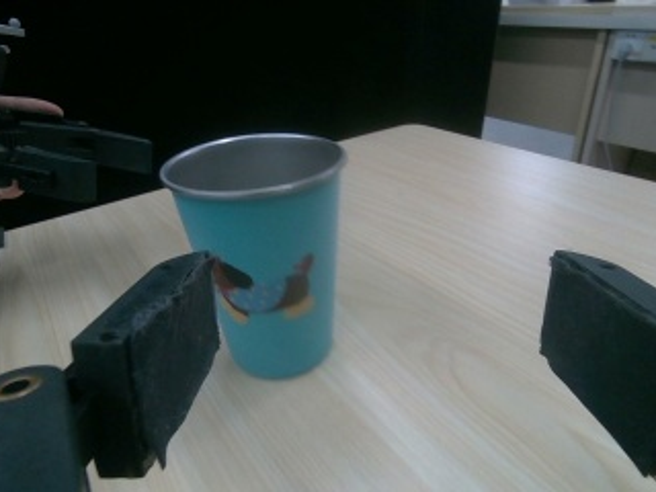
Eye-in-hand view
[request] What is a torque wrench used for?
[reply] A torque wrench is used to tighten bolts or nuts to a set torque.
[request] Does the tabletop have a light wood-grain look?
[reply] Yes, the tabletop has a light wood-grain look.
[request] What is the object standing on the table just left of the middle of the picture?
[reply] A blue metal cup
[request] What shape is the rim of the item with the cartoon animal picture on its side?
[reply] Round
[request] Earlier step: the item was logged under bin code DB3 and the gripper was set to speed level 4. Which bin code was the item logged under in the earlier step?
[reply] The item was logged under bin code DB3.
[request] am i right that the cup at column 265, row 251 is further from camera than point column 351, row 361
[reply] No.
